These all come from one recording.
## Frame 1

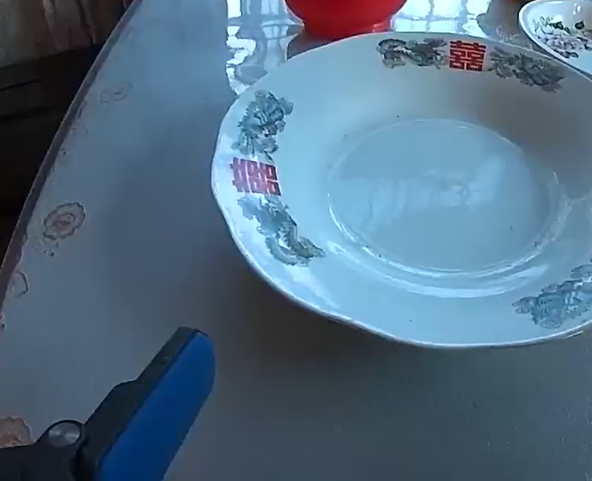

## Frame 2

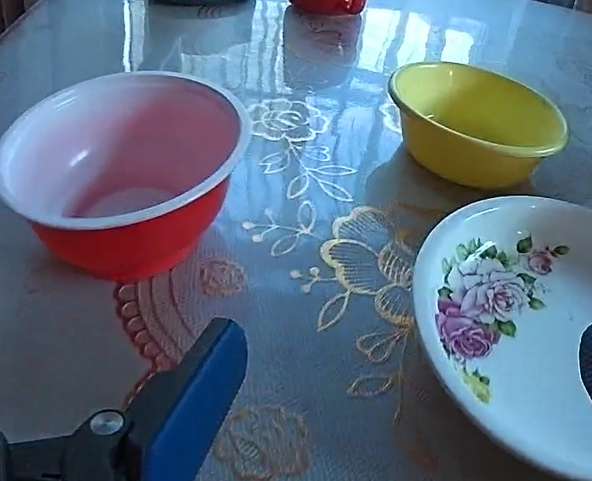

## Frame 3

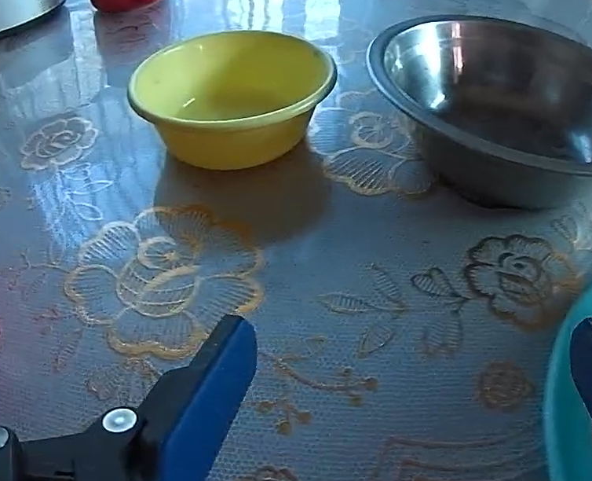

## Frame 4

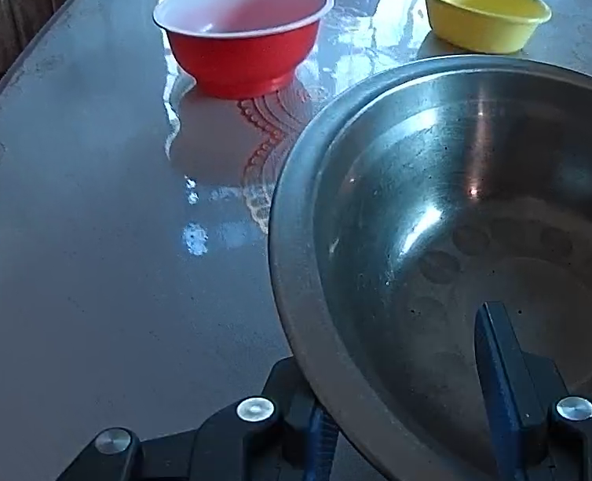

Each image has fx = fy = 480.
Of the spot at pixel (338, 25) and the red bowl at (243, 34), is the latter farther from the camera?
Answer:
no
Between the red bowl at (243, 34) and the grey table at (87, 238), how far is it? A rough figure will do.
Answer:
13 cm
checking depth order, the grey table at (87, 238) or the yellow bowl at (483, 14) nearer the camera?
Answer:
the grey table
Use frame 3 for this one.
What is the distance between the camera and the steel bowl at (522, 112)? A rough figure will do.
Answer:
27 cm
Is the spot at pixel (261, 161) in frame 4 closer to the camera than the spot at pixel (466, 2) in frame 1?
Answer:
yes
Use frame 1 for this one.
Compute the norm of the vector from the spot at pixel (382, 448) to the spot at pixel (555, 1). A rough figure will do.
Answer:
34 cm
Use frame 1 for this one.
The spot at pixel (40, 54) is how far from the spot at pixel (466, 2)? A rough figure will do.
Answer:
126 cm
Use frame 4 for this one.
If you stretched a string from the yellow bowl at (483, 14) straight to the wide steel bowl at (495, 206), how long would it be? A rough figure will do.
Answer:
22 cm
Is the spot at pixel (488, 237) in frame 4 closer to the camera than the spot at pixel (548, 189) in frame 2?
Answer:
yes
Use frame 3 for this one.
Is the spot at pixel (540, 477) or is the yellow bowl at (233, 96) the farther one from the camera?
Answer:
the yellow bowl at (233, 96)
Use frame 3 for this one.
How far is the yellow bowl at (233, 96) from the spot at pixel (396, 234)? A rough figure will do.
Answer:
14 cm
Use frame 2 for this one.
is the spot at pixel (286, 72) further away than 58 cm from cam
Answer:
no
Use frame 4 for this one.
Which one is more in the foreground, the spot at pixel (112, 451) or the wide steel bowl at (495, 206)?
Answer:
the spot at pixel (112, 451)
